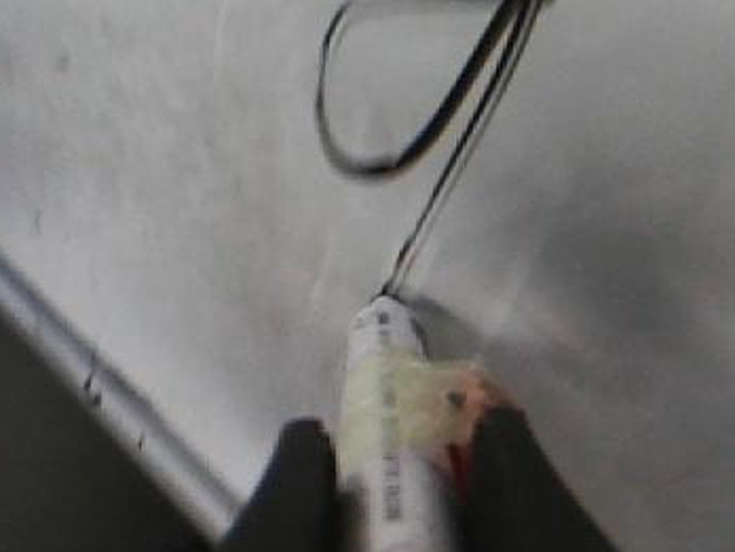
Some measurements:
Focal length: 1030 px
What's nearer the camera in this picture, the spot at pixel [455, 72] or the spot at pixel [220, 377]? Return JSON.
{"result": "spot at pixel [455, 72]"}
Camera distance of the spot at pixel [106, 43] in centimetres? Return JSON.
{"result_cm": 24.6}
Which of the spot at pixel [567, 64] and the spot at pixel [488, 337] is the camera farther from? Return JSON.
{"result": "spot at pixel [488, 337]"}
Give me the depth of the spot at pixel [231, 56]. (in centimetres) Return JSON.
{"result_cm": 22.0}
Work out how far the spot at pixel [277, 157] is from the camera's viewpoint. (in centimetres) Return JSON.
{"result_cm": 22.3}
Measure how far the spot at pixel [455, 72] and the spot at pixel [231, 56] are from each other. (in centimetres) Return JSON.
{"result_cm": 5.8}
